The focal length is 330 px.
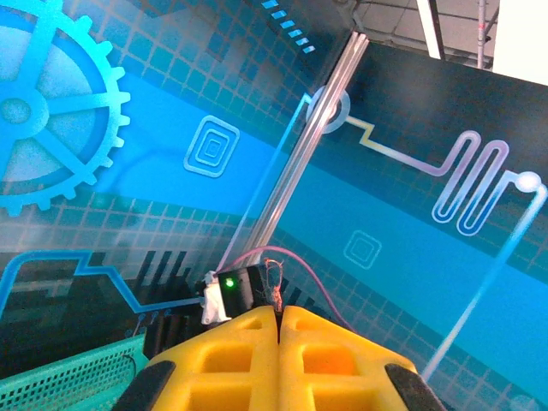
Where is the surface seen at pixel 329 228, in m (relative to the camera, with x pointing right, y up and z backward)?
(0.138, -0.058, -0.833)

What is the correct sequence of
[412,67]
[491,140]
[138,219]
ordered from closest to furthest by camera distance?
1. [138,219]
2. [491,140]
3. [412,67]

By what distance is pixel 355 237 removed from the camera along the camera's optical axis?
0.80 metres

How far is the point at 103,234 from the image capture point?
0.57 meters

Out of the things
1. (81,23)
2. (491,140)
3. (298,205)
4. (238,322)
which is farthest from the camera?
(298,205)

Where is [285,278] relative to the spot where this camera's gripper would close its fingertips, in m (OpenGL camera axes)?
(0.030, -0.161, -0.790)

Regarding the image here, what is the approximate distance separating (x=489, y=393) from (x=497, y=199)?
0.37m

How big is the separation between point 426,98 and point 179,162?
554 millimetres

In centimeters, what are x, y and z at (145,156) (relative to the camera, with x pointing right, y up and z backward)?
(-21.8, 8.3, -56.3)

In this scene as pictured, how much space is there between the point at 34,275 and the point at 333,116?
2.331ft

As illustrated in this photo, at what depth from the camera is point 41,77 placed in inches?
15.87

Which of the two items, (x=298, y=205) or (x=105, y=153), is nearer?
(x=105, y=153)

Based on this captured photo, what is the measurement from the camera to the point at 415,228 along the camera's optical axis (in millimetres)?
727

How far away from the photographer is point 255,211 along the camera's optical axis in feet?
2.89

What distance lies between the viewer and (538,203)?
617mm

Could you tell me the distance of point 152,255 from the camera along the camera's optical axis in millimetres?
683

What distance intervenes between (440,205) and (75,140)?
2.242 feet

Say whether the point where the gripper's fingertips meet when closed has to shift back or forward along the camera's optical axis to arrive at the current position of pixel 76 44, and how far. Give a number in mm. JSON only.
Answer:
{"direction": "forward", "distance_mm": 322}

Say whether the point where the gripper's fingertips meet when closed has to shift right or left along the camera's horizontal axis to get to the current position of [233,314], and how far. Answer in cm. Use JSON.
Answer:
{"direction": "left", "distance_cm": 5.2}

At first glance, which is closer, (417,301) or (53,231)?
(53,231)

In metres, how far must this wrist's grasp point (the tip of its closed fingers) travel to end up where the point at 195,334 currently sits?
0.42

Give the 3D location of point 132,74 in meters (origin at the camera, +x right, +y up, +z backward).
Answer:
(-0.207, 0.190, -0.483)

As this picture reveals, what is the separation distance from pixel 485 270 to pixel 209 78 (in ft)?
2.10

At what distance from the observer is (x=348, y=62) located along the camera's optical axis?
820 millimetres

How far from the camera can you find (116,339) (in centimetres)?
71.1

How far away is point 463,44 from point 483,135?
10.473 feet

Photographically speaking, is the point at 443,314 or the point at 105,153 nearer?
the point at 105,153
